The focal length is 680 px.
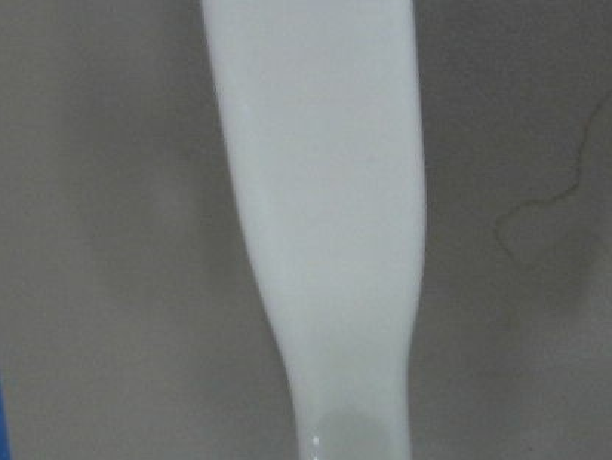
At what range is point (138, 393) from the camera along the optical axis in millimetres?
212

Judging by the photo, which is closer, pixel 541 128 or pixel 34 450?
pixel 541 128

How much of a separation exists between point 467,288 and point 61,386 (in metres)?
0.13

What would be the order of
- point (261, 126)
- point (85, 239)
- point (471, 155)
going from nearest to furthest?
point (261, 126) → point (471, 155) → point (85, 239)

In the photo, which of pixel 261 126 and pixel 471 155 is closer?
pixel 261 126

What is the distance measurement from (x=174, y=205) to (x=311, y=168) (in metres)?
0.06

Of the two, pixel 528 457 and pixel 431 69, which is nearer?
pixel 431 69

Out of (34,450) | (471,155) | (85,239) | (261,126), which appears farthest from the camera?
(34,450)

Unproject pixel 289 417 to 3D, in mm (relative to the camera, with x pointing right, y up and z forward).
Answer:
(-5, -56, 207)

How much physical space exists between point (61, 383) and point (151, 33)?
0.11 m

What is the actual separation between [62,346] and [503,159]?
0.14 meters

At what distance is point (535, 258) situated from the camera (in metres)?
0.18

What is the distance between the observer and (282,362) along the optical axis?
202mm

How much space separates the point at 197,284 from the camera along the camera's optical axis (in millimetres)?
199

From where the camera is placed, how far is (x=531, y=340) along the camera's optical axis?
0.625 ft

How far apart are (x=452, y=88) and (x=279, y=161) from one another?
5.1 cm

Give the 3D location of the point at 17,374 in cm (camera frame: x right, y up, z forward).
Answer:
(-9.0, -4.5, 21.5)

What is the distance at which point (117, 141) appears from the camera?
0.19 m

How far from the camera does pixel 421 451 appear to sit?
0.20 metres

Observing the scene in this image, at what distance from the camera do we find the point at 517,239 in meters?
0.18

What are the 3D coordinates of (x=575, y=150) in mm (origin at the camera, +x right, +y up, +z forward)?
(69, 20, 174)

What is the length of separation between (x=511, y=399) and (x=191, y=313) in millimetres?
95

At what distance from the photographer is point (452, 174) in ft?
0.59
